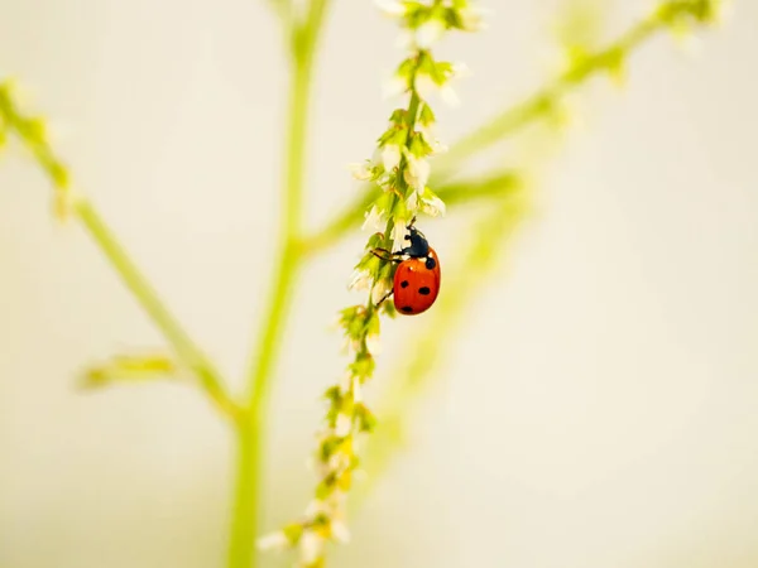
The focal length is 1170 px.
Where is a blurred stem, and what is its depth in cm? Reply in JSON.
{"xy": [516, 119], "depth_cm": 10.7}
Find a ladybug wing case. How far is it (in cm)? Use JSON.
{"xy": [416, 285], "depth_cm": 9.5}
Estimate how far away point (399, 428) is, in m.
0.125
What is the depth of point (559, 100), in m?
0.105
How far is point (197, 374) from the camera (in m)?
0.111
